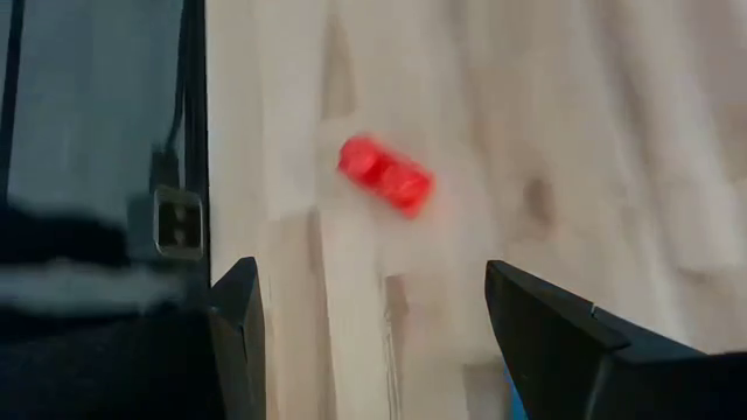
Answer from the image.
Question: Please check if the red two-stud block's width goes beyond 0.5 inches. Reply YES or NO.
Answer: YES

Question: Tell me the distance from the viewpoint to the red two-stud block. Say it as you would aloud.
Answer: ten inches

